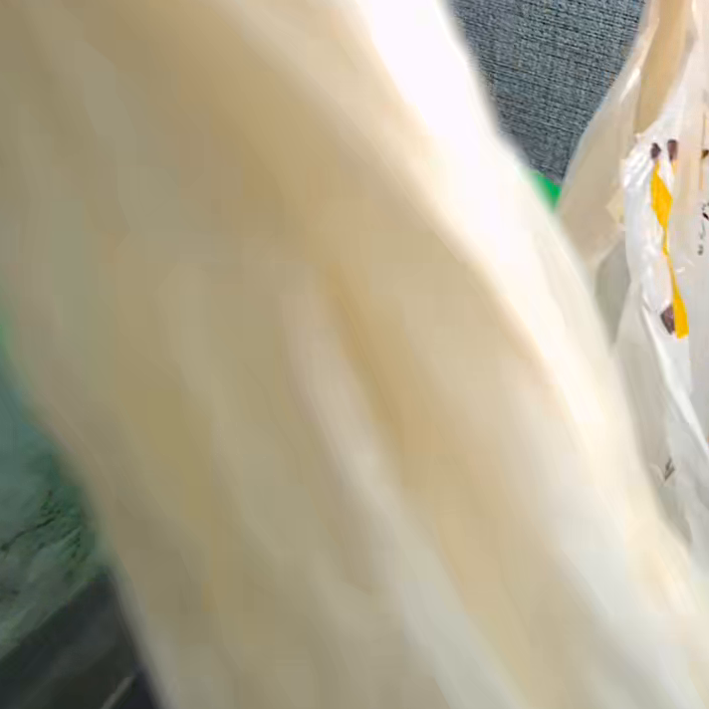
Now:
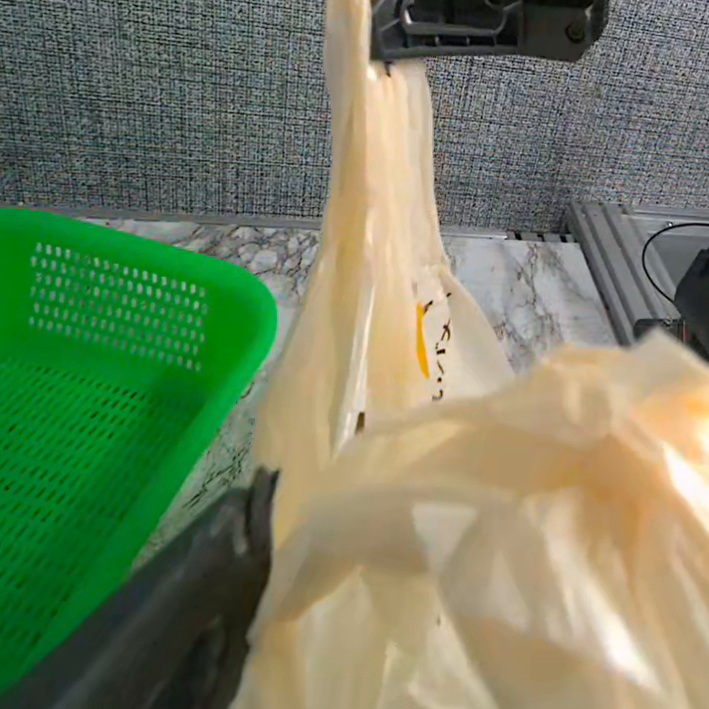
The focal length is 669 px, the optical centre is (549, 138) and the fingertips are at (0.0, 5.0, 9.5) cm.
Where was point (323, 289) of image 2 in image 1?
[640, 57]
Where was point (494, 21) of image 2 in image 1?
out of view
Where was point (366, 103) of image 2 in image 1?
out of view
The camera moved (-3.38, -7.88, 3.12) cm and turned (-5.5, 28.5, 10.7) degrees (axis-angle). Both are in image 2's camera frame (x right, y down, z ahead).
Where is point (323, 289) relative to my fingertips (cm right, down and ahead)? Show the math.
Match in image 1: (640, 57)
Lens distortion: small
With the camera's turn undone = (640, 57) rotated by (5.5, -28.5, -10.7) degrees = (270, -1)
Disparity in y = -1 − 289 = -290 px
Pixels from centre = -1 − 138 = -139 px
Depth = (focal length × move down − pixels from centre × move ahead) / disparity = (669 × (-7.88) − (-139) × 3.12) / (-290) = (-5271.72 − (-433.68)) / (-290) = -4838.04 / (-290) = 16.7 cm
Right of the camera ≈ -5.7 cm
Down from the camera ≈ 3.5 cm
Offset = (right, down, depth) − fingertips = (-5.7, 3.5, 16.7) − (0.0, 5.0, 9.5) = (-5.7, -1.5, 7.2) cm
Is that point where the fingertips would close? no
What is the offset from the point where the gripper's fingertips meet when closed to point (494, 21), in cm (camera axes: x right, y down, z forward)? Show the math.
Match in image 1: out of view, so can't triangulate
Estimated depth ≈ 23.3 cm
Right of the camera ≈ -1.9 cm
Down from the camera ≈ -3.8 cm
Offset = (right, down, depth) − fingertips = (-1.9, -3.8, 23.3) − (0.0, 5.0, 9.5) = (-1.9, -8.8, 13.8) cm
Is that point where the fingertips would close? no
